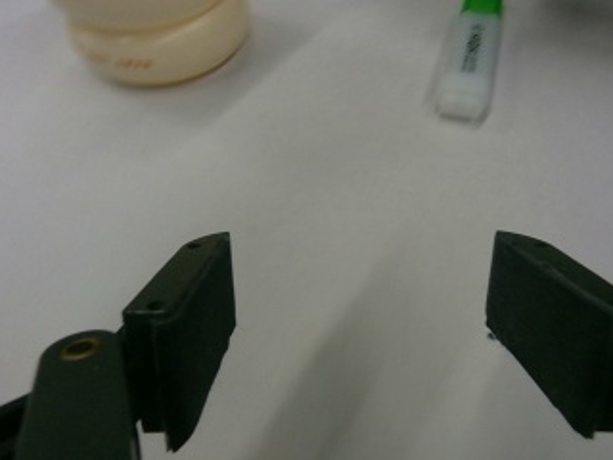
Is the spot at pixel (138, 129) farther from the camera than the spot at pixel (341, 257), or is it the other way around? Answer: The spot at pixel (138, 129).
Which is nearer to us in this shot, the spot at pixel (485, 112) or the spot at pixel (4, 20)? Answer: The spot at pixel (485, 112).
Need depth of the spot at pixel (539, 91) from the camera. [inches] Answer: 9.0 inches.
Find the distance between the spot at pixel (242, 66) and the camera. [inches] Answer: 10.0 inches.
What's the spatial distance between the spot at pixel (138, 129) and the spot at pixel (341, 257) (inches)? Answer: 5.3 inches.
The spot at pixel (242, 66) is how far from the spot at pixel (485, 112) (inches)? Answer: 5.7 inches.
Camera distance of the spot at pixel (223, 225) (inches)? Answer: 7.4 inches.
